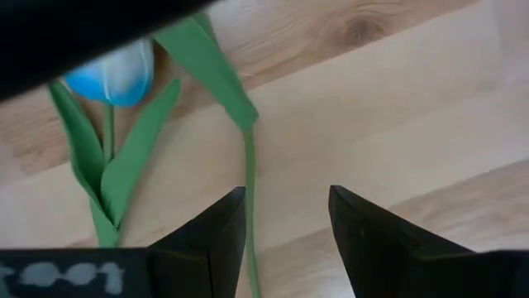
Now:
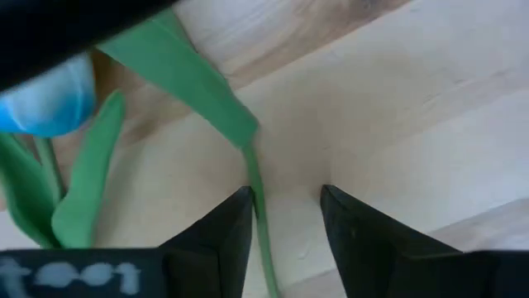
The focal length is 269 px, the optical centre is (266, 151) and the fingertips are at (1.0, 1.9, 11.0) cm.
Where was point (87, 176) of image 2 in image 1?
[135, 140]
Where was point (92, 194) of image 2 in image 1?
[140, 156]
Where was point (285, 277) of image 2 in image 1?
[262, 241]
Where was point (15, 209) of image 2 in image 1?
[74, 162]
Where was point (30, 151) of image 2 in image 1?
[87, 115]
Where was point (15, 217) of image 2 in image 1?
[74, 168]
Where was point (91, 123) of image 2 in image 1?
[148, 100]
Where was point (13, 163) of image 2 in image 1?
[75, 125]
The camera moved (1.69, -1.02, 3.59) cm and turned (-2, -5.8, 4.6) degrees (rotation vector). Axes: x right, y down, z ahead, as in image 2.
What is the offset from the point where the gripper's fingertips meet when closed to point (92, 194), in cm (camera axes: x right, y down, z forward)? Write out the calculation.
Match in image 1: (140, 156)
Lens distortion: small
Without the rotation = (140, 156) rotated by (2, 5.8, -4.6) degrees = (172, 155)
Parallax in x = 172 - 92 = 80 px
Pixels from centre = 172 - 266 = -94 px
Depth = (focal length · move right - pixels from centre · move ahead) / parallax = (269 · 1.69 - (-94) · 3.59) / 80 = (454.61 - (-337.46)) / 80 = 792.07 / 80 = 9.9 cm
Right of the camera = (x - centre x) · depth / focal length = (92 - 266) · 9.9 / 269 = -6.4 cm
Down from the camera = (y - centre y) · depth / focal length = (194 - 151) · 9.9 / 269 = 1.6 cm
From the fingertips = (right, down, depth) - fingertips = (-6.4, 1.6, 9.9) - (1.0, 1.9, 11.0) = (-7.4, -0.3, -1.1) cm
Would the fingertips close on that exact spot? no
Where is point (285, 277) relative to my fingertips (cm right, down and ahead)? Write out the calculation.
Match in image 1: (262, 241)
Lens distortion: small
Without the rotation = (262, 241) rotated by (2, 5.8, -4.6) degrees = (296, 230)
Parallax in y = 230 - 277 = -47 px
Pixels from centre = 230 - 151 = 79 px
Depth = (focal length · move down - pixels from centre · move ahead) / parallax = (269 · (-1.02) - 79 · 3.59) / (-47) = (-274.38 - 283.61) / (-47) = -557.99 / (-47) = 11.9 cm
Right of the camera = (x - centre x) · depth / focal length = (285 - 266) · 11.9 / 269 = 0.8 cm
Down from the camera = (y - centre y) · depth / focal length = (277 - 151) · 11.9 / 269 = 5.6 cm
From the fingertips = (right, down, depth) - fingertips = (0.8, 5.6, 11.9) - (1.0, 1.9, 11.0) = (-0.2, 3.7, 0.9) cm
Would the fingertips close on that exact spot? no
